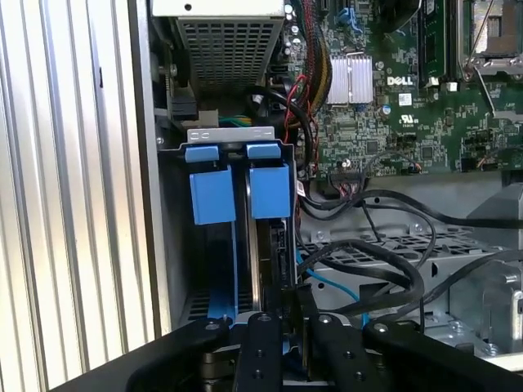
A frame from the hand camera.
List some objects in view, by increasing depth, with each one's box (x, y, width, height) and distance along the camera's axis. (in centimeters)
1. silver heat sink: [153, 0, 131, 92], 18.1 cm
2. black cable: [297, 239, 127, 76], 18.2 cm
3. black cable: [320, 259, 91, 30], 21.0 cm
4. black cable: [245, 86, 69, 81], 23.6 cm
5. silver heat sink: [327, 56, 47, 49], 30.0 cm
6. black cable: [360, 150, 58, 39], 31.4 cm
7. black cable: [302, 189, 221, 40], 31.5 cm
8. green motherboard: [317, 0, 206, 180], 32.5 cm

